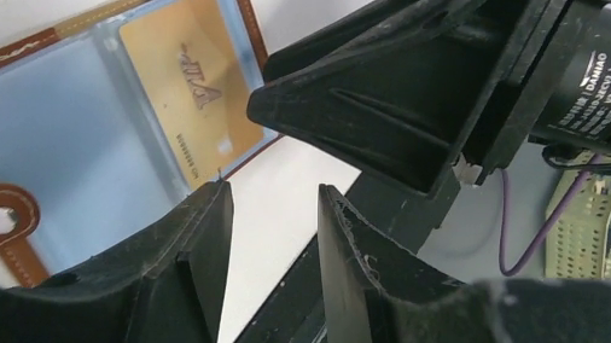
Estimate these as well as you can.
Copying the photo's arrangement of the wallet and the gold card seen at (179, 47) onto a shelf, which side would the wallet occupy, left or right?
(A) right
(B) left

(B)

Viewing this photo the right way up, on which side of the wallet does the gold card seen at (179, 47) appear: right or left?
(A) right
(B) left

(A)

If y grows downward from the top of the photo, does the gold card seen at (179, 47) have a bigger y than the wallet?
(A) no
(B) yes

(A)

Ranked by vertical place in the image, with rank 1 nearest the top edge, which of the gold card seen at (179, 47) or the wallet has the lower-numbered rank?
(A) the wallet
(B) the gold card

(B)

